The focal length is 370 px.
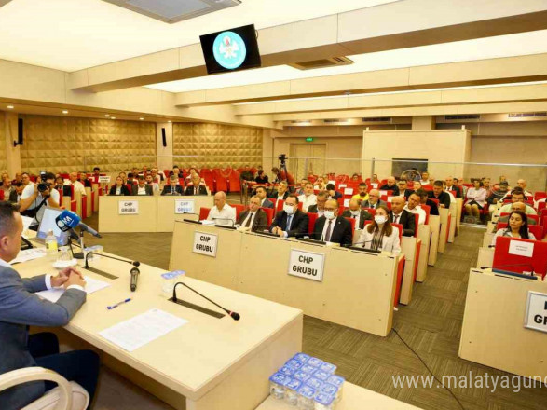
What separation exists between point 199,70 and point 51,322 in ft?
16.6

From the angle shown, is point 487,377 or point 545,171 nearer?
point 487,377

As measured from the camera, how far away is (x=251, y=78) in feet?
28.6

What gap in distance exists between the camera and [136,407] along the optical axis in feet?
8.02

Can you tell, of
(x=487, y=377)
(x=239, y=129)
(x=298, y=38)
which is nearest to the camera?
(x=487, y=377)

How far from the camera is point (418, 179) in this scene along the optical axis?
12.8m

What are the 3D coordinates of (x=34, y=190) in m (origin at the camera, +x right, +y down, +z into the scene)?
(-3.84, -0.23, 5.47)

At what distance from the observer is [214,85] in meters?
9.63

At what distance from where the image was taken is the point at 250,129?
1783 cm

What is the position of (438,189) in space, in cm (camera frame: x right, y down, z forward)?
(334, -32, 797)

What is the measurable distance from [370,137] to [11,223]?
13.9 m

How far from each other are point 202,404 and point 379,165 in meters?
13.3

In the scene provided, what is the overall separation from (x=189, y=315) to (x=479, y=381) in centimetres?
265

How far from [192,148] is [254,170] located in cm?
315

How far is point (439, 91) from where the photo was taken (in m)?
10.6

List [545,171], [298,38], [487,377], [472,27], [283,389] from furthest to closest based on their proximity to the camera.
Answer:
[545,171] → [298,38] → [472,27] → [487,377] → [283,389]

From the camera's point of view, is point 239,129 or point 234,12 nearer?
point 234,12

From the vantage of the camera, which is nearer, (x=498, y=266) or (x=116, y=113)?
(x=498, y=266)

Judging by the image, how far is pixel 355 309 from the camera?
400 cm

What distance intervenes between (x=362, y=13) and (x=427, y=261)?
3774mm

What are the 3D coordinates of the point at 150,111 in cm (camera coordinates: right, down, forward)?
(-355, -269, 1016)

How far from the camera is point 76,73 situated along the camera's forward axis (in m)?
7.58

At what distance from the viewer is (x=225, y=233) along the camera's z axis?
4.79m
